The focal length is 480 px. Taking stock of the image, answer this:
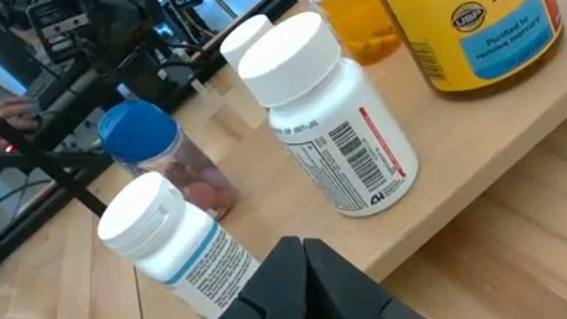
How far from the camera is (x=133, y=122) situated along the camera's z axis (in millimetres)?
285

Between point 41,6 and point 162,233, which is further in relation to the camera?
point 41,6

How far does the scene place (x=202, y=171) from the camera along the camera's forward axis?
1.007 ft

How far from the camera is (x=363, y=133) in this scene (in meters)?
0.22

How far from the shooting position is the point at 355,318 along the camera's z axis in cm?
6.8

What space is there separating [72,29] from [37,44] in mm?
38

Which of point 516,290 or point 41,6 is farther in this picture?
point 41,6

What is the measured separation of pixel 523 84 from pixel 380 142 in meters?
0.08

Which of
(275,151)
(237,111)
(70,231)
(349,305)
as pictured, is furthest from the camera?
(70,231)

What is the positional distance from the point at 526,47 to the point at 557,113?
0.04 metres

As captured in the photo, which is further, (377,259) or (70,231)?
(70,231)

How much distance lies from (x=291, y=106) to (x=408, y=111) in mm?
103

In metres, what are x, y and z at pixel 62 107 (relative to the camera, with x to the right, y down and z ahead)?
(-0.515, -0.120, 1.078)

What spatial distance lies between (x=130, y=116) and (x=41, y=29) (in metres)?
0.26

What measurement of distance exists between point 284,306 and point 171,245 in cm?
14.3

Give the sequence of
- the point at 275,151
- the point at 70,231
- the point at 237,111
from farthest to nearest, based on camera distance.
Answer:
the point at 70,231, the point at 237,111, the point at 275,151

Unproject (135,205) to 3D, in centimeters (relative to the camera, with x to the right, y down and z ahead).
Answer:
(-6.6, 2.1, 20.7)

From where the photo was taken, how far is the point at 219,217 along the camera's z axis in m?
0.32

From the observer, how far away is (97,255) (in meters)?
0.52

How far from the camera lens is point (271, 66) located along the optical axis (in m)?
0.20

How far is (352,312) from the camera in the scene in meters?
0.07

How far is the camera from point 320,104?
0.690 ft

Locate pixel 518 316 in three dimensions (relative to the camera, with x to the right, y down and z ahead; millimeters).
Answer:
(102, 69, 209)
